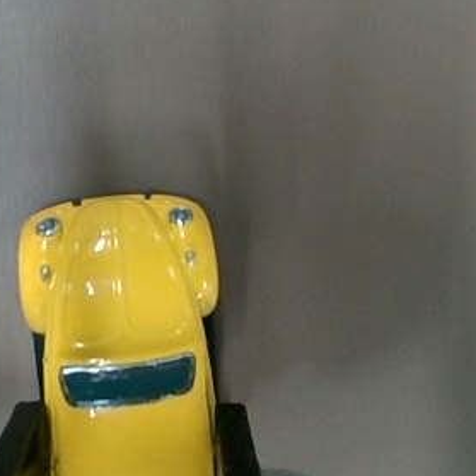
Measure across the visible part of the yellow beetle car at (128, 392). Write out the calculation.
Real size ≈ 3.7 cm
Edge pixels: (44, 394), (214, 390)
Size in pixels = √((214 − 44)² + (394 − 390)²) = 170 px
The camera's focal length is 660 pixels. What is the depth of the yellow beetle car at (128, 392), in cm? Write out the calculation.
Depth = focal length × real size ÷ size in pixels = 660 × 3.7 ÷ 170 = 14.4 cm
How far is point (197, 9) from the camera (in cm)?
16.7
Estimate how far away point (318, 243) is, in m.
0.18
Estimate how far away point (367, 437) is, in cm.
18.7
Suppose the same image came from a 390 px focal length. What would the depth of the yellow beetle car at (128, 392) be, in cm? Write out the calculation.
Depth = focal length × real size ÷ size in pixels = 390 × 3.7 ÷ 170 = 8.5 cm
